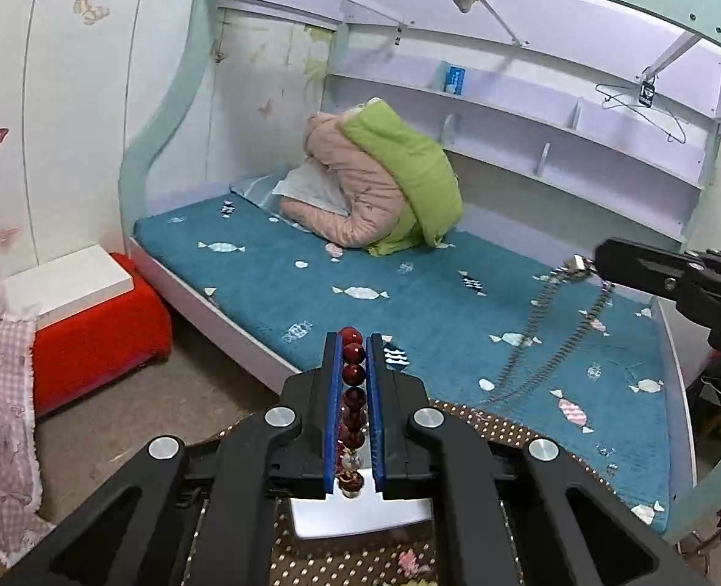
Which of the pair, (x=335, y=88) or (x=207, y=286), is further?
(x=335, y=88)

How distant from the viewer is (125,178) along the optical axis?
44.46 inches

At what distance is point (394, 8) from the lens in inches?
57.35

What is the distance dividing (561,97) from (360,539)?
1671 mm

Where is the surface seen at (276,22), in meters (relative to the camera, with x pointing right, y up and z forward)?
(-0.377, 1.195, 1.321)

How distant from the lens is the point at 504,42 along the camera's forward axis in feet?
4.198

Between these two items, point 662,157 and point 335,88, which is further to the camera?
point 335,88

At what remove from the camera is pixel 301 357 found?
89.7 cm

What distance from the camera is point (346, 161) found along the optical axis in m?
1.321

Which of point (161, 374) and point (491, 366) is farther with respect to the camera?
point (161, 374)

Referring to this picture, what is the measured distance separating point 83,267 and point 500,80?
1834 mm

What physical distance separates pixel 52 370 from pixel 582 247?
207.6 centimetres

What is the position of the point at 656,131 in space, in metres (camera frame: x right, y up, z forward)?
(1.247, 0.622, 1.079)

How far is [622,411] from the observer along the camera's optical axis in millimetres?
827

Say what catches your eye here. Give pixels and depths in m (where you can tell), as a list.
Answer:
- grey tray [359, 517]: 0.258 m
- necklace [542, 340]
- round table [481, 419]
- blue bed [414, 297]: 1.204 m
- dark red bead bracelet [353, 395]

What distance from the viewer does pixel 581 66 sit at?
1.174 m

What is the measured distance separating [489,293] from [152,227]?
1276 millimetres

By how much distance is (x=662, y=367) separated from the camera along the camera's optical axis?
1000 millimetres
